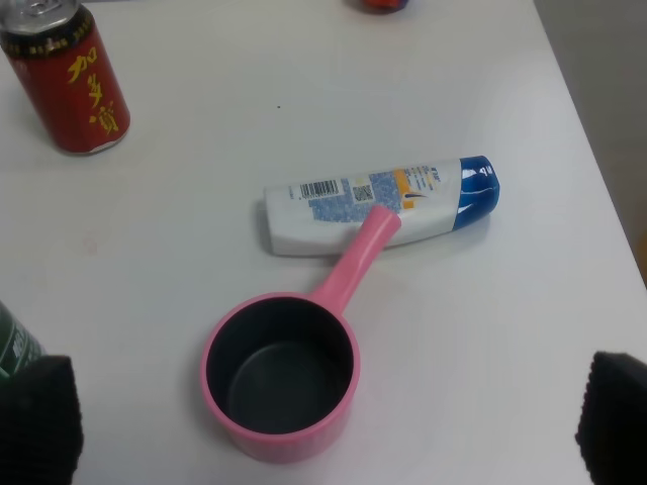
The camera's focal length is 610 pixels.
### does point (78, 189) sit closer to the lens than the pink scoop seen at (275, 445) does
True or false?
false

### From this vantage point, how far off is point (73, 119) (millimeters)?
463 mm.

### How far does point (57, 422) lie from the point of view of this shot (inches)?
Maybe 4.1 in.

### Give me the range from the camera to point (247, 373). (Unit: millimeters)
Roughly 383 mm from the viewpoint.

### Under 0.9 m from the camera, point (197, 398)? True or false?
true

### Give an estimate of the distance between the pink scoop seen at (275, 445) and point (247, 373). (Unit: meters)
About 0.074 m.

